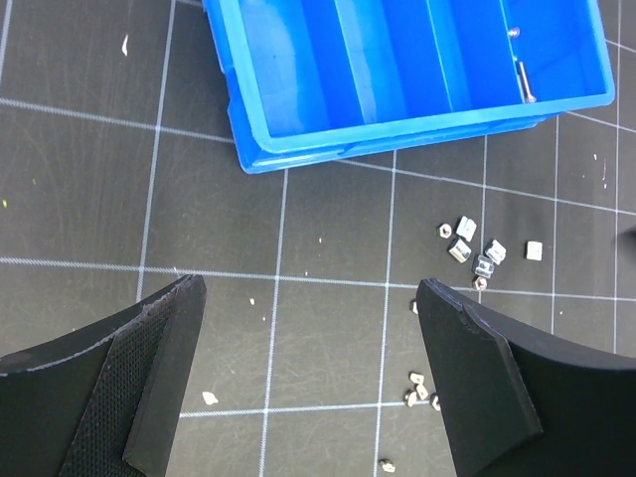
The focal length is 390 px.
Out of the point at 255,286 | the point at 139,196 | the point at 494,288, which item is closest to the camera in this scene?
the point at 139,196

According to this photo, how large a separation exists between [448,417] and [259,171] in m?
0.245

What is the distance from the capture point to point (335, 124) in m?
0.334

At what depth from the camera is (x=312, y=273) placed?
336mm

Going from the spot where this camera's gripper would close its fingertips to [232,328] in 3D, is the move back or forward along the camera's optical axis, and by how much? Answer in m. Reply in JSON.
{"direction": "forward", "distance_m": 0.161}

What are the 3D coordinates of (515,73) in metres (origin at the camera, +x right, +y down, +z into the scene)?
(0.177, -0.151, 0.349)

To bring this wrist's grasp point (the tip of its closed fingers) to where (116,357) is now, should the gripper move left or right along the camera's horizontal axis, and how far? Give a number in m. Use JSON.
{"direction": "left", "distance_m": 0.040}

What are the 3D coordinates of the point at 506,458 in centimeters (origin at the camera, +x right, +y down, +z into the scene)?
(4.0, 4.7, 8.3)

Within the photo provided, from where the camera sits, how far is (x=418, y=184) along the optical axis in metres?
0.379

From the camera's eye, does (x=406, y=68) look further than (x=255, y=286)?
Yes

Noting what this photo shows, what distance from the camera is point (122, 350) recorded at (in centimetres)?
8.6

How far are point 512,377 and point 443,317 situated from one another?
1.62 inches

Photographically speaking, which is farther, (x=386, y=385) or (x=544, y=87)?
(x=544, y=87)

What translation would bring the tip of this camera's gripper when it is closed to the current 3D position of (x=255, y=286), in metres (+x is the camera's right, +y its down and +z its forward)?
(-0.048, 0.019, 0.169)

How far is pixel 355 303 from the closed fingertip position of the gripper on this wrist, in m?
0.206

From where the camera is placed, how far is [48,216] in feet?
0.886

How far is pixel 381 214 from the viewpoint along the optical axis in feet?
1.189

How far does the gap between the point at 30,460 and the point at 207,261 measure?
9.75 inches

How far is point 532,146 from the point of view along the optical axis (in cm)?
43.5

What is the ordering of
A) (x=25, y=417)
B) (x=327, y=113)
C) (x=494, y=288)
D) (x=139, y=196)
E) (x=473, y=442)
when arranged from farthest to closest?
(x=494, y=288), (x=327, y=113), (x=139, y=196), (x=473, y=442), (x=25, y=417)

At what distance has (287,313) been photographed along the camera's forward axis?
326mm

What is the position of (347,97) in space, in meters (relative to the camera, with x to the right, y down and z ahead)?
(0.022, -0.112, 0.306)

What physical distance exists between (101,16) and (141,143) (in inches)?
3.89

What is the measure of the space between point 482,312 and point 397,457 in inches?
12.18

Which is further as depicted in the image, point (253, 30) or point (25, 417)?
point (253, 30)

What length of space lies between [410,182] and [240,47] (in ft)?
0.667

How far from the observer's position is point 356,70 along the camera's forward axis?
357 mm
